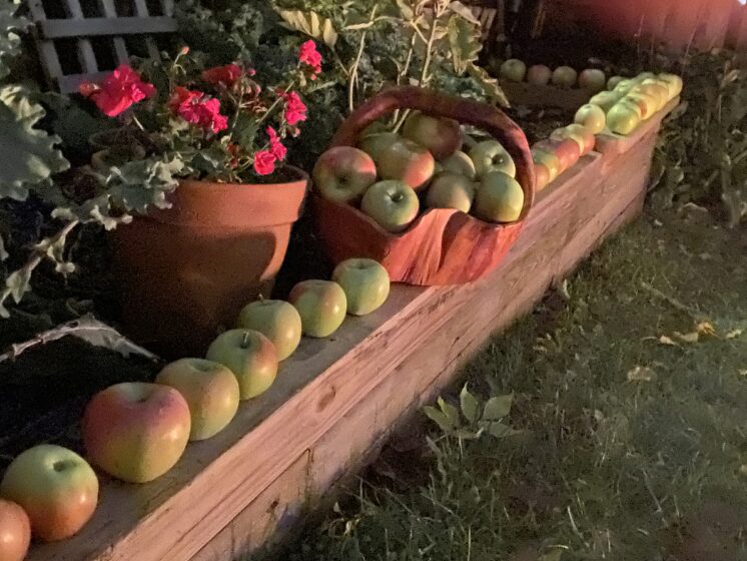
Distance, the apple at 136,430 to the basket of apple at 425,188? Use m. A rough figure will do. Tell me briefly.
roughly 0.6 m
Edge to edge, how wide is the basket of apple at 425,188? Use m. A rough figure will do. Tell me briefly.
Close to 0.3 m.
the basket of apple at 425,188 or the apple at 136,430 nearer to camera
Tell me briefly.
The apple is in front.
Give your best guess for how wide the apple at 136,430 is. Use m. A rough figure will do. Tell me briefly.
Roughly 0.1 m.
